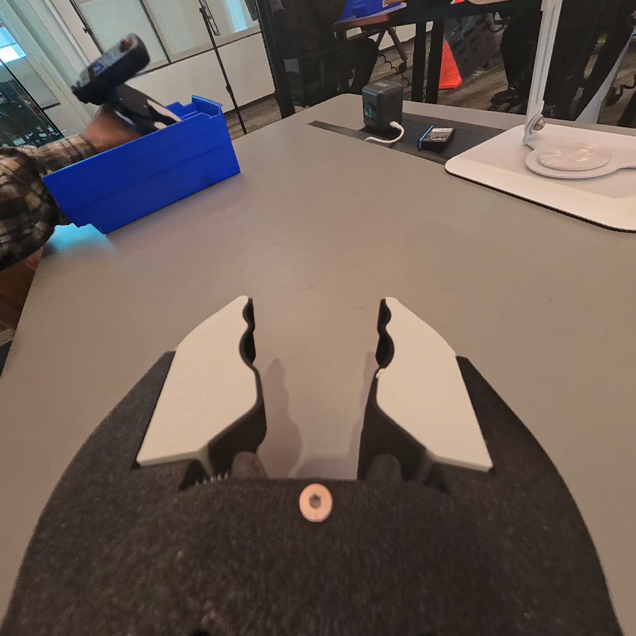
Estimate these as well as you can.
How far apart are the surface at (230, 265) and the surface at (252, 139) in real space, point to point? (in m)

0.466

I'm wondering how far the surface at (117, 269) is from the surface at (458, 33). (in m)

2.865

depth check: the surface at (230, 265) vs the surface at (458, 33), which is farther

surface at (458, 33)

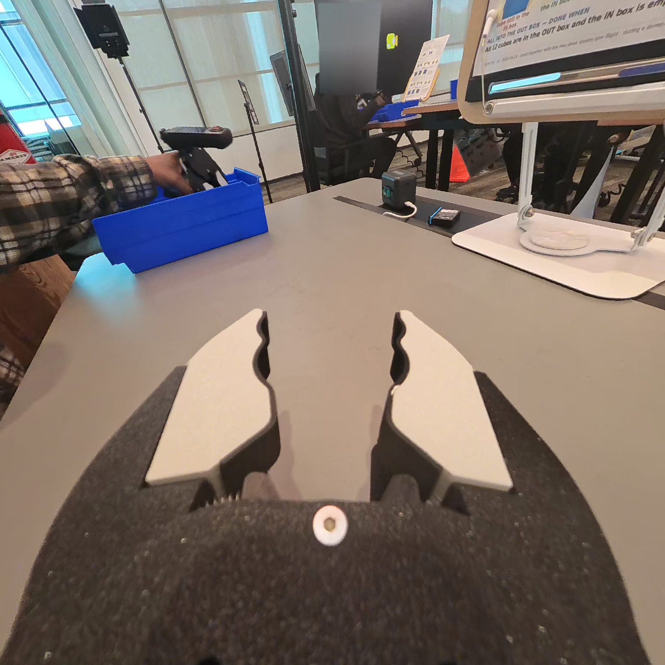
How far apart are the surface at (147, 104) and the surface at (546, 625) in real space, point to point? (in m)

5.437

I'm wondering how far the surface at (356, 281) is from the surface at (332, 121). (in m)

2.382

depth check: the surface at (147, 104) vs the surface at (535, 198), which is farther

surface at (147, 104)

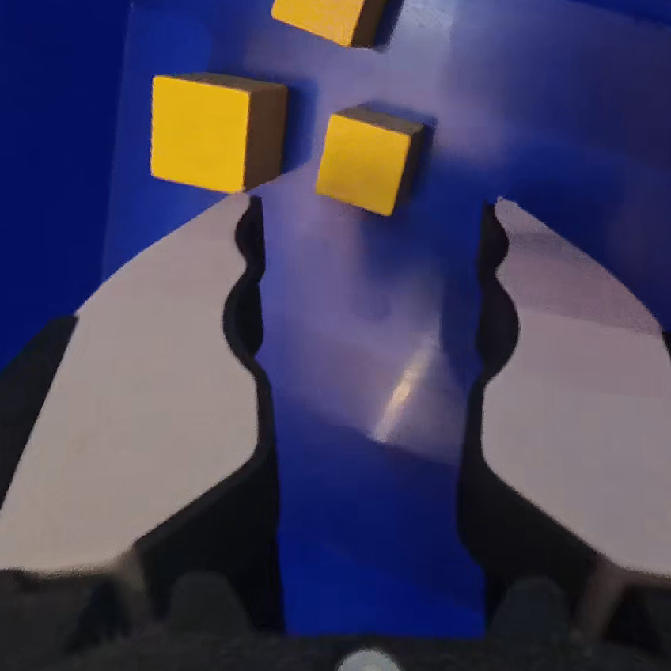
How far apart are the surface at (599, 613) and the surface at (274, 347) in real space, point to point? (in m)

0.142

I'm wondering how far the surface at (365, 555) is from the surface at (187, 562). (in m)

0.161

depth check: the surface at (599, 613) vs the surface at (365, 555), which is farther

surface at (365, 555)

